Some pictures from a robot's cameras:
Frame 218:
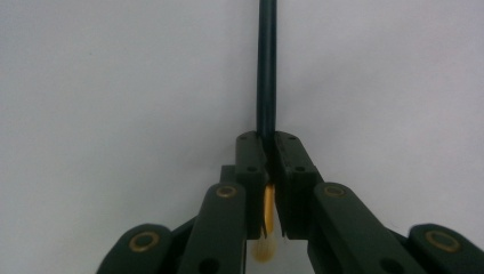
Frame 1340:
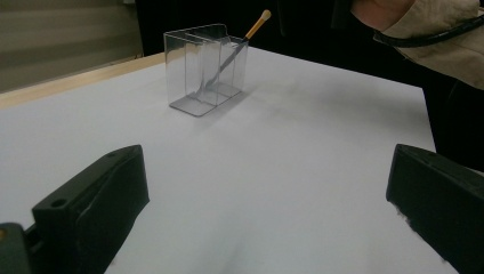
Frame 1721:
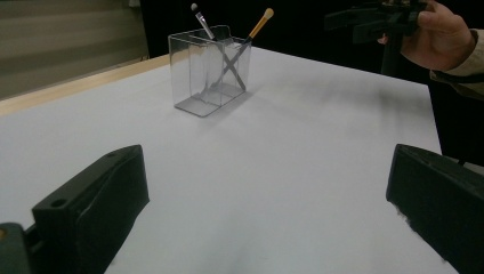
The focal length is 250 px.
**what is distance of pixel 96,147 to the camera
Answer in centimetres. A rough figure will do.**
28

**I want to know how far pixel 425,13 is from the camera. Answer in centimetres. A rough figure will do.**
33

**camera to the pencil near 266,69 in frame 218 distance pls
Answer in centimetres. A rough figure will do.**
9

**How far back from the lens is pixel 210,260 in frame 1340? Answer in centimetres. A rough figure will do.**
18

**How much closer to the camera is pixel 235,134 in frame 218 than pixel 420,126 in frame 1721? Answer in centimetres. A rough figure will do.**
27

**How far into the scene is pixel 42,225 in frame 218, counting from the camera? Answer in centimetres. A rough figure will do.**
11

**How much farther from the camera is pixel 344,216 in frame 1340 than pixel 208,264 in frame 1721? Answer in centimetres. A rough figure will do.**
5

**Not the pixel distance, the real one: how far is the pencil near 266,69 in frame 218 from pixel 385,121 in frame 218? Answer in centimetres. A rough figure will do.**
8

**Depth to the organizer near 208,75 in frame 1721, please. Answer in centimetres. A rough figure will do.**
32

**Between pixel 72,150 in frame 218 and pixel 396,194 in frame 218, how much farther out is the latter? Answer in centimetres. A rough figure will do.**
2

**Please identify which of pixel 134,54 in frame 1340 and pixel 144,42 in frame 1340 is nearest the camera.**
pixel 144,42 in frame 1340

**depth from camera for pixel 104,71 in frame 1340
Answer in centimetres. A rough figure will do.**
49

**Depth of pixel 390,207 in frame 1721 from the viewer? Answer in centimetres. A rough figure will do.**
24

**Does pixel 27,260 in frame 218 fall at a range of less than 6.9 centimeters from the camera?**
No

